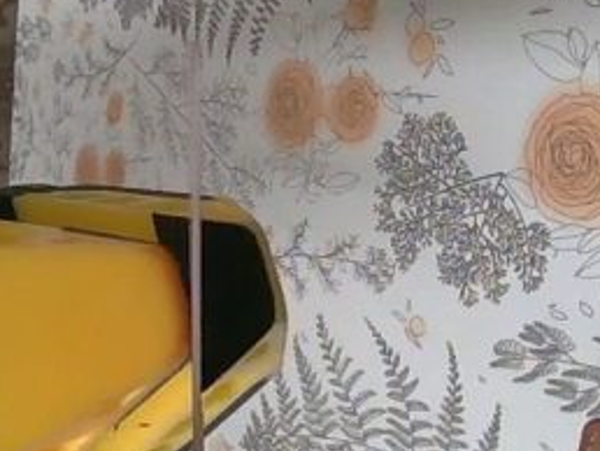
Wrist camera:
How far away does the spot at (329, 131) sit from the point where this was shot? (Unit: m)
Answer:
0.384 metres.
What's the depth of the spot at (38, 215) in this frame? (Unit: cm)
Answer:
Its depth is about 16.4 centimetres.
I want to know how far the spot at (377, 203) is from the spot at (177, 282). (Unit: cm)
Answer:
About 24.6 centimetres.
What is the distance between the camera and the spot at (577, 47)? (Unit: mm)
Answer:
Around 289 millimetres.
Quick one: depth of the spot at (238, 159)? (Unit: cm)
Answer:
The depth is 43.7 centimetres.
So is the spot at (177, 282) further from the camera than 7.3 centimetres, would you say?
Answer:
yes
